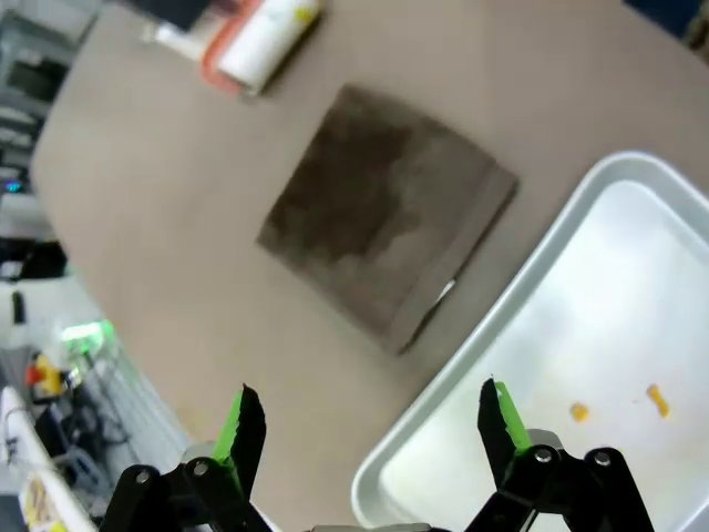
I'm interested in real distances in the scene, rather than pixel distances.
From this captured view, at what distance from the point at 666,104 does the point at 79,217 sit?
69.0 cm

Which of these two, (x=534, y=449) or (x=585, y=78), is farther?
(x=585, y=78)

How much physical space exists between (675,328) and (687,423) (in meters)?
0.080

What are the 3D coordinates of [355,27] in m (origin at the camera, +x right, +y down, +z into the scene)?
(0.000, -0.232, 0.329)

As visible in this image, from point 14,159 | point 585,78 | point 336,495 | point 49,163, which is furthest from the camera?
point 14,159

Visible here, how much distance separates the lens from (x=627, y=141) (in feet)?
0.807

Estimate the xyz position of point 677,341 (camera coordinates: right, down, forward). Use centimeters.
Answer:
(24.0, 4.9, 23.0)

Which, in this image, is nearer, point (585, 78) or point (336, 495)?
point (585, 78)

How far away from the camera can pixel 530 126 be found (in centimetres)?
27.5

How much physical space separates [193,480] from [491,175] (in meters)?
0.262

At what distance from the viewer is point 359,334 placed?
1.064ft

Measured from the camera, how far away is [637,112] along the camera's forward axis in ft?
0.791

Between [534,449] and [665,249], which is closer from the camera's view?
[534,449]

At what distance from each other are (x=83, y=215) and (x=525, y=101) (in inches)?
21.86

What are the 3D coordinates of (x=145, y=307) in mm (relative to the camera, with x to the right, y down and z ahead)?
(-239, 37, 419)

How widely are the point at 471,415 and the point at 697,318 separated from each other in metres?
0.194

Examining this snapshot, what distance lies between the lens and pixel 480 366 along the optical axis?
0.285m

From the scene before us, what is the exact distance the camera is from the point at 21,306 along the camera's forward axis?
0.501 m

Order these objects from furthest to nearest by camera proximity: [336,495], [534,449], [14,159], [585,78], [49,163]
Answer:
[14,159], [49,163], [336,495], [585,78], [534,449]

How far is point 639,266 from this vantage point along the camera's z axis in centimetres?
24.3

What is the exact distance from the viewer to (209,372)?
0.382 metres

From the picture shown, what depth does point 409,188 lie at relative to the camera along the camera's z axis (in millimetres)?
301

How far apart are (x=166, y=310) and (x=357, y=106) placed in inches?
11.30
